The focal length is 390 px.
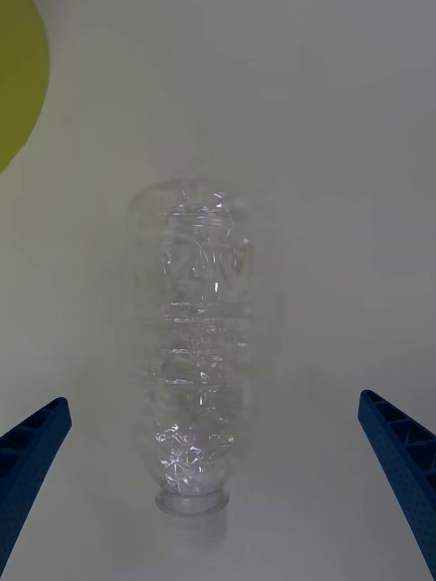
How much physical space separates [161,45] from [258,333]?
0.569 feet

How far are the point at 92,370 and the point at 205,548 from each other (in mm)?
111

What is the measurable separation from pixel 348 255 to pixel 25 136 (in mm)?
203

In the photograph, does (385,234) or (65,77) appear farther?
(65,77)

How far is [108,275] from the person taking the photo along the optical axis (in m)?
0.223

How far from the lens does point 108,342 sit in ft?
0.720

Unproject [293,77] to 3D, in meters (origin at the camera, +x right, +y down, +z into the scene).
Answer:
(0.040, -0.112, 0.206)

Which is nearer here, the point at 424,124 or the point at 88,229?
the point at 424,124

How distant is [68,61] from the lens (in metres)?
0.238

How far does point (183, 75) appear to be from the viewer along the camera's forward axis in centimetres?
22.1

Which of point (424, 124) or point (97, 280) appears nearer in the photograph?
point (424, 124)

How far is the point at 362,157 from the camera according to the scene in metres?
0.194

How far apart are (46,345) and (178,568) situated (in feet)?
0.462

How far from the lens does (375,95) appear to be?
0.638 ft

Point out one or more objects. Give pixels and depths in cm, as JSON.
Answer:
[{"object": "PET bottle", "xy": [197, 347], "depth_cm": 20.6}]

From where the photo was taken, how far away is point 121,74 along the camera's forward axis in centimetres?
22.9

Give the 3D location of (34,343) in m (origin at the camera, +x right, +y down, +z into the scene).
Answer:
(-0.109, 0.032, 0.231)

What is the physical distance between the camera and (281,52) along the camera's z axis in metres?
0.208
